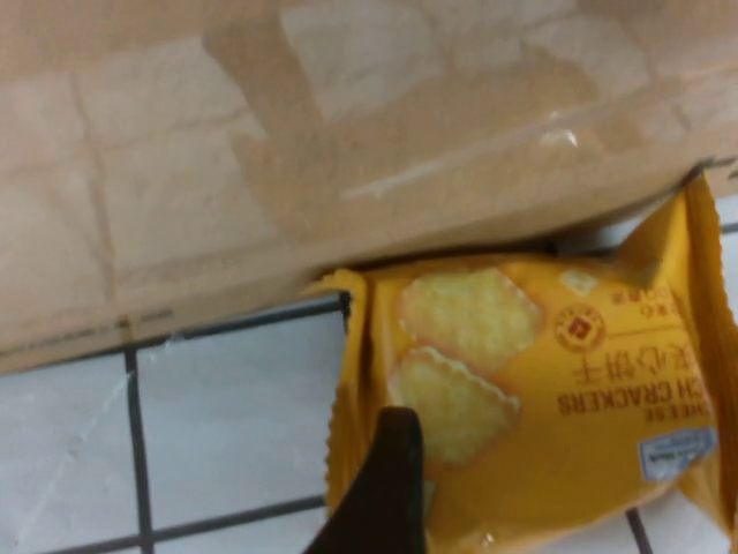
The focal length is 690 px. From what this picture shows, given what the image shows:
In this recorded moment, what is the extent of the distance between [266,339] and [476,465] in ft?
0.197

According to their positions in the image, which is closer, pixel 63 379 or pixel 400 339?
pixel 400 339

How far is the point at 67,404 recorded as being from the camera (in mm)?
157

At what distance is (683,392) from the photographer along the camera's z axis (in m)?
0.123

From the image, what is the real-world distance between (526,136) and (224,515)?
100 millimetres

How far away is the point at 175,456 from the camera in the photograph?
153mm

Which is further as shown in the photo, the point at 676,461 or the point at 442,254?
the point at 442,254

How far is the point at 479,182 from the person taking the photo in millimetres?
115

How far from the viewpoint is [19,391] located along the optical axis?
15.8 cm

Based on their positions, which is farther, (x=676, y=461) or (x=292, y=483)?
(x=292, y=483)

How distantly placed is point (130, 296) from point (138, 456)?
0.042 meters

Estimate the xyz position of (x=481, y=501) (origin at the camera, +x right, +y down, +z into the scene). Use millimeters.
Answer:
(20, 37, 122)

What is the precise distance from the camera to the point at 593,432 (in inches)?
4.86

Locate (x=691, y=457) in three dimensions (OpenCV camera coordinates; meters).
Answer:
(0.056, 0.030, 0.121)

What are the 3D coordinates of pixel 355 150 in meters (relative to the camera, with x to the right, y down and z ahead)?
(-0.001, -0.019, 0.095)

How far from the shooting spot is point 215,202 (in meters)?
0.102

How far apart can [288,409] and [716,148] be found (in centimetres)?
10.0

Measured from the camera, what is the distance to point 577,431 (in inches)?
4.88

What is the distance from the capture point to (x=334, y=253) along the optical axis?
132mm

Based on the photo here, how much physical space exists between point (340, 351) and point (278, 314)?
17 millimetres

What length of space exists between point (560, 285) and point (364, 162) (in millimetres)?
53
